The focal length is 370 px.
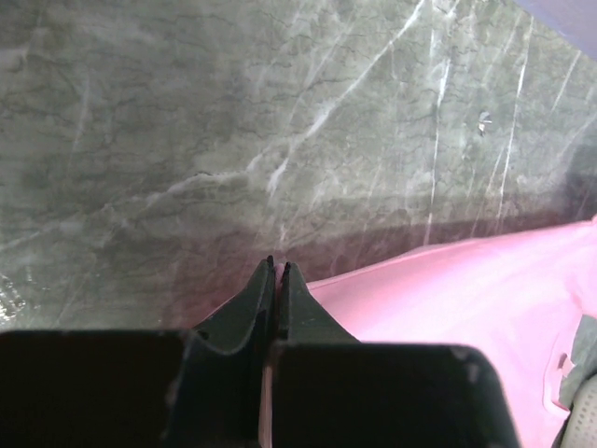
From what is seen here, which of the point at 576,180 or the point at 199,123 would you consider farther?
the point at 576,180

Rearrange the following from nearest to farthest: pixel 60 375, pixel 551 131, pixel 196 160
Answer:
pixel 60 375 → pixel 196 160 → pixel 551 131

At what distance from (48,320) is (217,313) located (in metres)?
0.114

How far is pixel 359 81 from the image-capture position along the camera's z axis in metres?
0.215

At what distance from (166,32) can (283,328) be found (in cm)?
14.0

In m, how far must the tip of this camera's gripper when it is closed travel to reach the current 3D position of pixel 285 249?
0.067

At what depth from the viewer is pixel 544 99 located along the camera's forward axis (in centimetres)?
32.8

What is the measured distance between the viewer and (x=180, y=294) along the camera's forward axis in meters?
0.188

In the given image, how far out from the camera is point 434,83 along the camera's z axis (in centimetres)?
24.9

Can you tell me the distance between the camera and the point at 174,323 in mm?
190

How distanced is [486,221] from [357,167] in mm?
165

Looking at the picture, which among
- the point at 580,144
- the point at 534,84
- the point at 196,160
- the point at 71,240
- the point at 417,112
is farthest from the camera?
the point at 580,144

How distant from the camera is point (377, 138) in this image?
233mm

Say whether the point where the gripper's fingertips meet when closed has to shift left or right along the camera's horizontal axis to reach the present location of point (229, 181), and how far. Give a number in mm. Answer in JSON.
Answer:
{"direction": "left", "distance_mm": 29}

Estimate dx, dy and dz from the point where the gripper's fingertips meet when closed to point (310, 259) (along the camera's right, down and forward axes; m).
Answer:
(0.014, 0.003, 0.079)

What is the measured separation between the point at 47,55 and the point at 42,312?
0.345ft

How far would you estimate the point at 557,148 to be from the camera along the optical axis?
362mm

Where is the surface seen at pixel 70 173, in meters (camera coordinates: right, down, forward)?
(-0.094, -0.022, 0.150)

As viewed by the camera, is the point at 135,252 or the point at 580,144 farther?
the point at 580,144

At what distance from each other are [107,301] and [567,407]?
0.690 metres

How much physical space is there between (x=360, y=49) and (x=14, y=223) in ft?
0.631

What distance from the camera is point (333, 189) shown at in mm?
225

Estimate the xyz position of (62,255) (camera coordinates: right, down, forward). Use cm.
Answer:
(-10.1, 1.2, 15.6)

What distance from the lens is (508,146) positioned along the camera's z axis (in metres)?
0.315

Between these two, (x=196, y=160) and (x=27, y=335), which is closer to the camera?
(x=27, y=335)

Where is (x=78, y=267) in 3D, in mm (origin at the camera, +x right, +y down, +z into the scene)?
(-97, 18, 160)

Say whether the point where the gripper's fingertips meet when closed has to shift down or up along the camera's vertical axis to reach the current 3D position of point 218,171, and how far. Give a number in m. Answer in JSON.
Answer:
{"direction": "up", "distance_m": 0.045}
